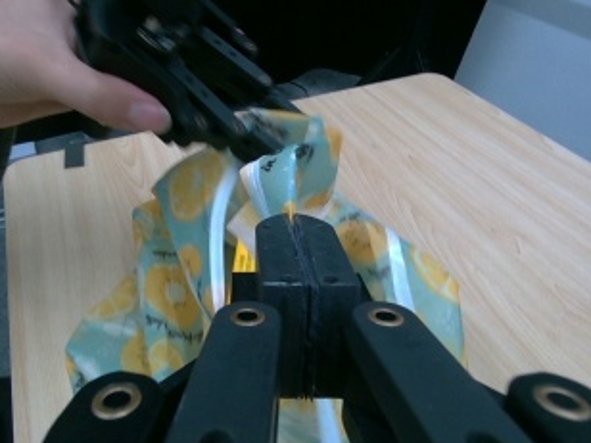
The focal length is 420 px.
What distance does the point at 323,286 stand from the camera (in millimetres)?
79

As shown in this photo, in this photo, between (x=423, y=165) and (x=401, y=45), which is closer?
(x=423, y=165)

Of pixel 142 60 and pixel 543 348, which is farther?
pixel 543 348

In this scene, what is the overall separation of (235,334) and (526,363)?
1.003ft

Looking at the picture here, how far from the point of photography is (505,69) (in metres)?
1.47

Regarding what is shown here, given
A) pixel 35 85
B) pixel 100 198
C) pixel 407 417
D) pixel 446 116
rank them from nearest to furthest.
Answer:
pixel 407 417 < pixel 35 85 < pixel 100 198 < pixel 446 116

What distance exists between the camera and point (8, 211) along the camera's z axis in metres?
0.36

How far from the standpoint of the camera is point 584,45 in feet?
4.15

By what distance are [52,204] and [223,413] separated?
395 millimetres

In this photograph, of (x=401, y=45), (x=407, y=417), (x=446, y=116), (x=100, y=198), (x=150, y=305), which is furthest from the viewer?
(x=401, y=45)

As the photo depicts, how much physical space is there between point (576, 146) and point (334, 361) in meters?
1.57

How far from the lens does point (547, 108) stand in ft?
4.60

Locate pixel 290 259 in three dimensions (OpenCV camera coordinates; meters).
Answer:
(-0.001, 0.008, 0.089)

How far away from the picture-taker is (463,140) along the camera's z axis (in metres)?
0.51

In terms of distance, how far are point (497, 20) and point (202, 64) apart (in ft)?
4.93

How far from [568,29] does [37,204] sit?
147.2 centimetres

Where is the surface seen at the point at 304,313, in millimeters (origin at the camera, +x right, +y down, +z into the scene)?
(1, 18, 82)

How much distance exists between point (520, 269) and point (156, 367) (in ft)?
1.00

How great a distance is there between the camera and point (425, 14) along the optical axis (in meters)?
1.36

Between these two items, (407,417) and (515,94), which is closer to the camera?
(407,417)

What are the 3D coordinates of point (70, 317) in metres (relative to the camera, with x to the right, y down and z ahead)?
(-0.167, 0.071, 0.292)

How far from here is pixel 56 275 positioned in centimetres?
31.7

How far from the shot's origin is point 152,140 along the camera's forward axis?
45.9 centimetres
